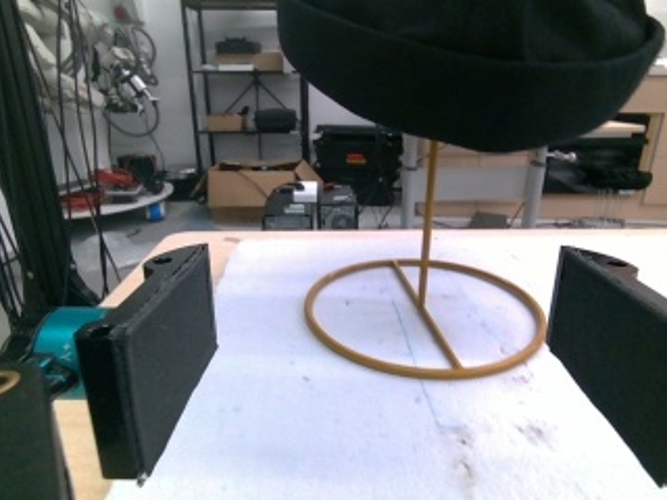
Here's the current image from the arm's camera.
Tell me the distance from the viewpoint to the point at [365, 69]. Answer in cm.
18.0 centimetres

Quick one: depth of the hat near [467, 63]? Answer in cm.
16.0 centimetres

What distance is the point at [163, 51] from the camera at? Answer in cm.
298.3 centimetres

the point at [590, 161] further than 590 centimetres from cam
no

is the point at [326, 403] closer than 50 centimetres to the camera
yes

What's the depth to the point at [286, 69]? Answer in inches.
113.9 inches

